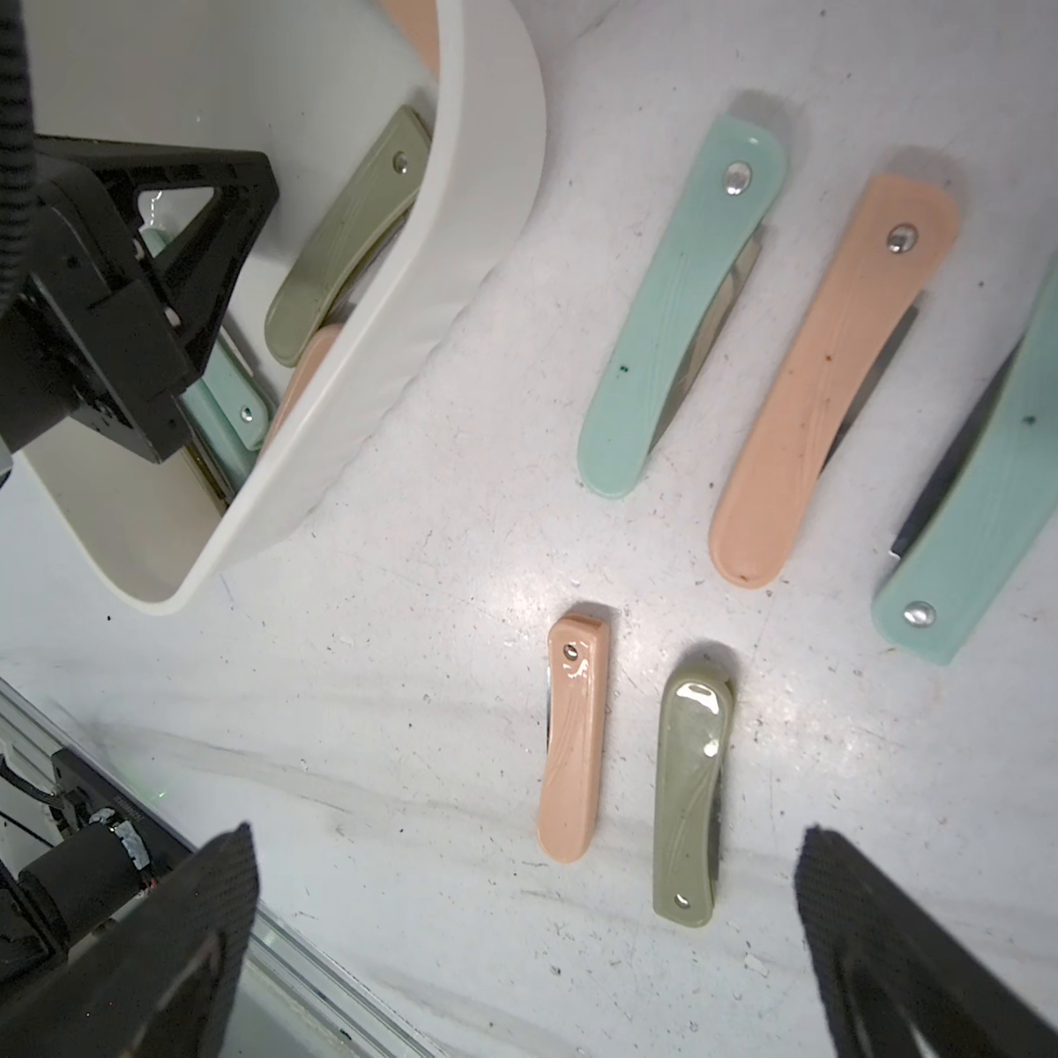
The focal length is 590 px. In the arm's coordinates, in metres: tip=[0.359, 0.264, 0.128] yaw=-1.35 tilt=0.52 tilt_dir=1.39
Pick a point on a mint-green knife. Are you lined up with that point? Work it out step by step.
Mint-green knife: at (703, 258)
Where the gripper would land: (690, 612)
Offset right in the picture: about -0.001 m
Offset up in the picture: about 0.097 m
Picture right, in the arm's axes = (cos(yaw), sin(yaw)) = (cos(-1.35), sin(-1.35)) = (0.219, -0.976)
Picture up, in the arm's axes = (-sin(yaw), cos(yaw)) = (0.976, 0.219)
Move = offset right * picture right + offset up * picture up = -0.001 * (0.219, -0.976) + 0.097 * (0.976, 0.219) = (0.094, 0.022) m
Target = tip + move = (0.359, 0.264) + (0.094, 0.022) = (0.453, 0.286) m
Length of the move = sqrt(0.094^2 + 0.022^2) = 0.097 m
Lined up (within 0.02 m)? 0.097 >= 0.02, so no
